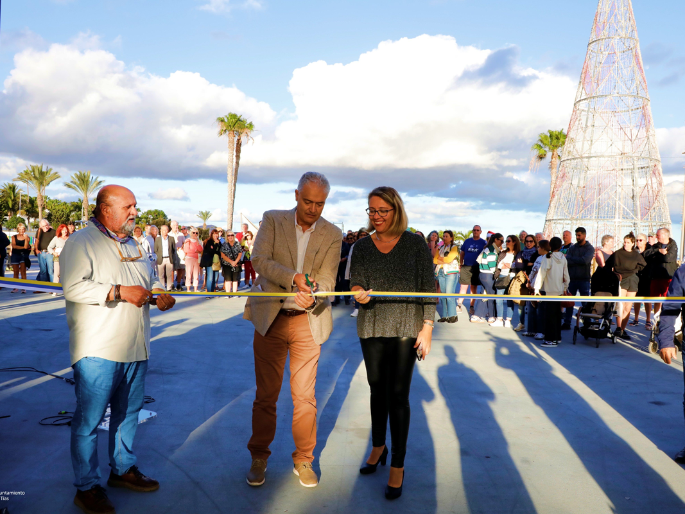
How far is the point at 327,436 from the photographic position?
4.05 meters

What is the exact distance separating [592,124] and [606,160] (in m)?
1.72

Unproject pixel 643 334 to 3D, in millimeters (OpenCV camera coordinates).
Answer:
(5629, 1448, 9195)

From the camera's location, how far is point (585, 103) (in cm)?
2156

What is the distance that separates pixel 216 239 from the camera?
13.6m

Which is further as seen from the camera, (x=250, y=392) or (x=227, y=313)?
(x=227, y=313)

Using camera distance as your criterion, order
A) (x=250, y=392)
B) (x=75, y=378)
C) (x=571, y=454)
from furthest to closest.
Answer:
(x=250, y=392), (x=571, y=454), (x=75, y=378)

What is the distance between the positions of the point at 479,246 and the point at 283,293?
852 centimetres

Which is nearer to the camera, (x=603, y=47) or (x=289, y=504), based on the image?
(x=289, y=504)

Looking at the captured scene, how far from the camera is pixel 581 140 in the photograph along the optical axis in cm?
2218

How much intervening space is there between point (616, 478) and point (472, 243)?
26.6 ft

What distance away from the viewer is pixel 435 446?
3848mm

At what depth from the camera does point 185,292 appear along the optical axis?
3.57 metres

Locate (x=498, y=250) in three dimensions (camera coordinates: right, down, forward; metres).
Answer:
(3.19, -0.12, 10.13)

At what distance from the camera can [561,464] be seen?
3.55 metres

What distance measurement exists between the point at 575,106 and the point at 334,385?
2106 cm

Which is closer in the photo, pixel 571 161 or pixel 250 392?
pixel 250 392

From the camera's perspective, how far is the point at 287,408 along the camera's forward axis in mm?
4673

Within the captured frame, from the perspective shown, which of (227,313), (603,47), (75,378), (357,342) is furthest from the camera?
(603,47)

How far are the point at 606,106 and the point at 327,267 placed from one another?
22.0 meters

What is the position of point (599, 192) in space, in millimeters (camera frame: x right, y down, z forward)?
(11823, -2968, 22692)

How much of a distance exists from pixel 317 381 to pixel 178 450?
2.13 meters

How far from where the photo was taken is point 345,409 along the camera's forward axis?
4707mm
